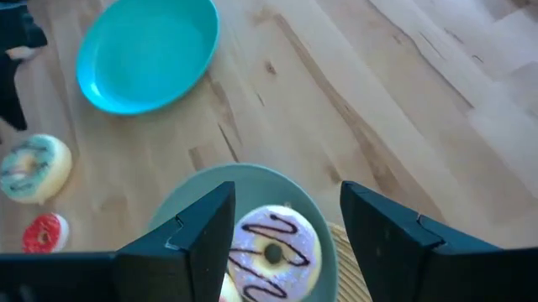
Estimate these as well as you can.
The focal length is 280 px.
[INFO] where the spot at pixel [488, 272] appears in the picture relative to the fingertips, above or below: below
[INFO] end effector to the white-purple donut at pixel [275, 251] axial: 8.9 centimetres
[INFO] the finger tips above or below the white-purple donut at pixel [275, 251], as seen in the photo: above
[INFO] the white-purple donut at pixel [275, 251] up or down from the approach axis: down
